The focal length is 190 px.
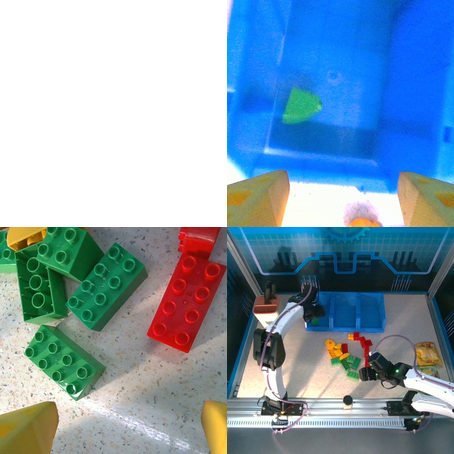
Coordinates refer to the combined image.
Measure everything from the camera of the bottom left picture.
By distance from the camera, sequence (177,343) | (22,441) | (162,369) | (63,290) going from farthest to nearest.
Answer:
1. (63,290)
2. (162,369)
3. (177,343)
4. (22,441)

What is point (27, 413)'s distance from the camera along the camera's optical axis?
78 mm

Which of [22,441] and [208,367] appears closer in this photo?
[22,441]

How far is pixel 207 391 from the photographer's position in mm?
133

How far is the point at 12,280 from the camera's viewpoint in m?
0.197

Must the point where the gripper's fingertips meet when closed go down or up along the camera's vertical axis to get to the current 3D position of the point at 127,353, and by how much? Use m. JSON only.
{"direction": "up", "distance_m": 0.025}

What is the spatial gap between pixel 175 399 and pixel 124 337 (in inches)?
2.53

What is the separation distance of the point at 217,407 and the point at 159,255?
12.3 cm

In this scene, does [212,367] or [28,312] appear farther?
[28,312]

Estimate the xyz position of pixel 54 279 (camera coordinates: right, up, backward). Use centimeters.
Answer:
(-5.0, 5.1, -16.0)

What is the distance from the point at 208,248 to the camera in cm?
11.4

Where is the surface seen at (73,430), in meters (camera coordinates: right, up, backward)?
(-0.036, -0.081, -0.167)

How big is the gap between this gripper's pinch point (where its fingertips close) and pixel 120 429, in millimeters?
73

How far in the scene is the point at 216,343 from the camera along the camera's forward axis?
0.435 feet

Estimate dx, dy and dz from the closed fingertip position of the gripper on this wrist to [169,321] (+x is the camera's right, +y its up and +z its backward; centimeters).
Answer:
(3.0, 4.9, -3.2)

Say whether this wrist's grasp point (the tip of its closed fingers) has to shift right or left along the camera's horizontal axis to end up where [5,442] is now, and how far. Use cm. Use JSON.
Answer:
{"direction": "left", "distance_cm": 4.2}

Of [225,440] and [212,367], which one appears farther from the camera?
[212,367]

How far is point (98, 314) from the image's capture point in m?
0.143

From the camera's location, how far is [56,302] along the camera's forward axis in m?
0.155

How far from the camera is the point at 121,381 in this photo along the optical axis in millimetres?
155

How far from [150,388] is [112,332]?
56 millimetres

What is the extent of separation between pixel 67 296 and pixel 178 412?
5.46 inches

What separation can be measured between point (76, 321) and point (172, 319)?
0.088 meters

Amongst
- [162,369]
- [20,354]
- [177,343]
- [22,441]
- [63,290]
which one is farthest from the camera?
[20,354]

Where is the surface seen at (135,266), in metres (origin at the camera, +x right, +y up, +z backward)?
(0.016, 0.053, -0.132)

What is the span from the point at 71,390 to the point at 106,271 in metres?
0.095

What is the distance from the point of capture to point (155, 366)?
0.147 m
